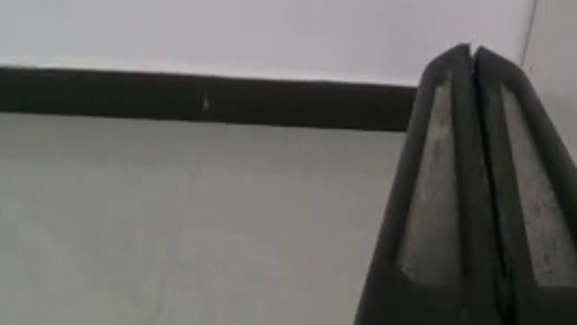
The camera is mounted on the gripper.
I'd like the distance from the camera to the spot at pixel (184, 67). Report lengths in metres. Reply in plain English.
The z-distance from the camera to the spot at pixel (184, 67) is 0.862 metres.

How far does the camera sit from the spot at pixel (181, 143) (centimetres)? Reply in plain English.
From the lens, the spot at pixel (181, 143) is about 88.7 centimetres away.

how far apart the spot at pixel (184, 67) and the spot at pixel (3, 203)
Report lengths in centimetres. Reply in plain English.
The real-world distance between the spot at pixel (184, 67) and the spot at pixel (3, 203) is approximately 24.3 centimetres.

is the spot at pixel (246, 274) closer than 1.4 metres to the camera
yes

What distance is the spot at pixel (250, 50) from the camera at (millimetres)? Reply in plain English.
The distance from the camera to the spot at pixel (250, 50) is 838 millimetres.

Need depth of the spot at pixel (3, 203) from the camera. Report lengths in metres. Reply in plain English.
The distance between the lens and the spot at pixel (3, 203) is 0.838 metres.

